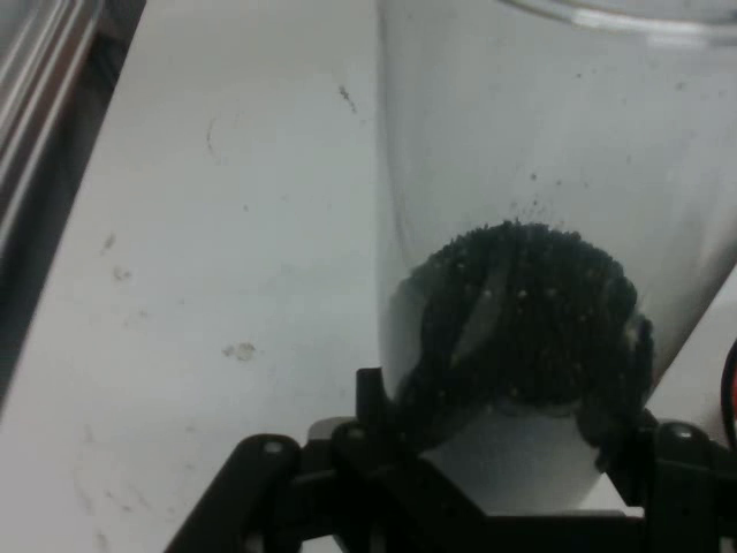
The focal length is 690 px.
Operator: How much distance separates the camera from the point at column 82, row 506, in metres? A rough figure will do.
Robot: 0.38 m
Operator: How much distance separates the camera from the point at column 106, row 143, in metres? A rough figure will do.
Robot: 0.59 m
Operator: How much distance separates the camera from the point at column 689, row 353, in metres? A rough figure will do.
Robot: 0.37 m
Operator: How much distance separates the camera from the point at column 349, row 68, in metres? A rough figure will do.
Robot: 0.59 m
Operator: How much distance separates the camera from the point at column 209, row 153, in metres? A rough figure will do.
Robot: 0.55 m
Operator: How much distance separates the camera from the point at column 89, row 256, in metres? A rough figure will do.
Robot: 0.51 m
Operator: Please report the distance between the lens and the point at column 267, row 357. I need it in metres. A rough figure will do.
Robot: 0.42 m
